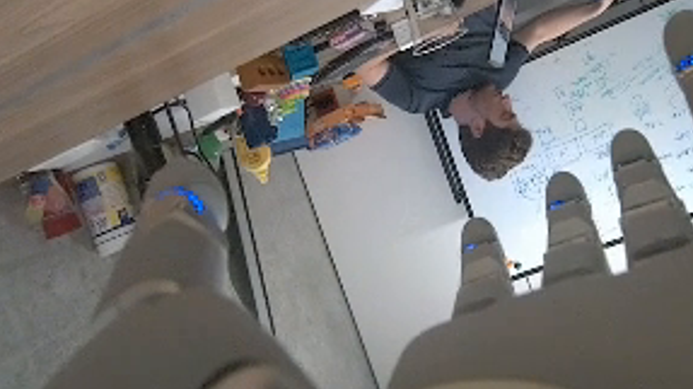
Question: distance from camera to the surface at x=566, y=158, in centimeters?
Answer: Approximately 207.5 centimeters.

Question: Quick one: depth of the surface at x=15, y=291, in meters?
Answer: Approximately 1.319 meters.

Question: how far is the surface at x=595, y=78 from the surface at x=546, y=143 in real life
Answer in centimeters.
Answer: Approximately 30.7 centimeters.

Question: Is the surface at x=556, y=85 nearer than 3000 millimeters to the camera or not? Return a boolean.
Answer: True

